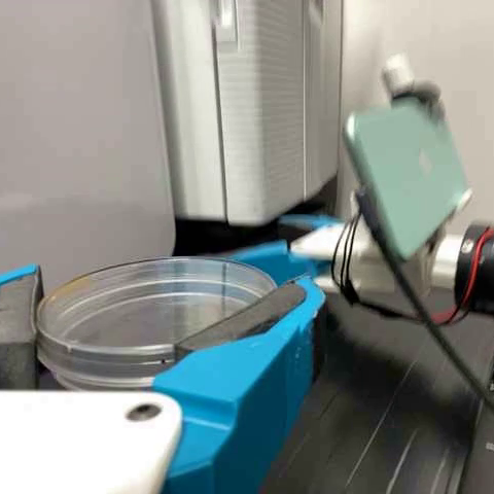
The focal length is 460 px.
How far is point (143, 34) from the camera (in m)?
0.40
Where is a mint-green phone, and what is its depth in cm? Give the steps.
Location: (402, 153)
Edges: (383, 108), (438, 228)
Apparent span = √((438 - 383)² + (228 - 108)²) = 132 px
Actual span ≈ 7.5 cm
Depth = focal length × actual span / apparent span = 460 × 7.5 / 132 = 26.1 cm
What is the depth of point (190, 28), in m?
0.43
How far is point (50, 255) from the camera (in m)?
0.34
